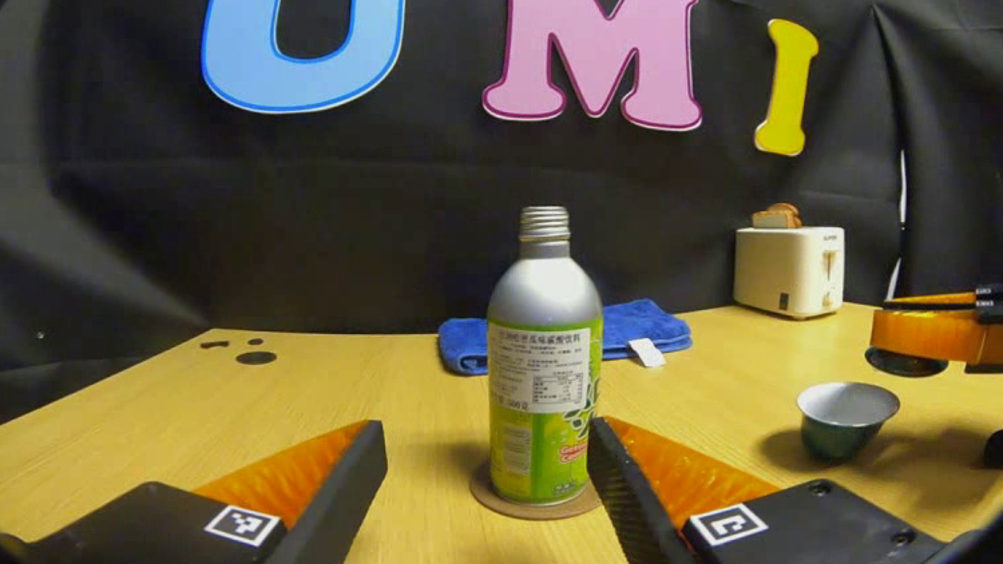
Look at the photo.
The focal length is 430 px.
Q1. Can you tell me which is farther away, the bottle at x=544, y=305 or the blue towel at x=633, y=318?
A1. blue towel

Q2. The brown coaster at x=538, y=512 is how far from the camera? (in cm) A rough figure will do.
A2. 19

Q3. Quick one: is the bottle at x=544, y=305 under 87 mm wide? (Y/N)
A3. Y

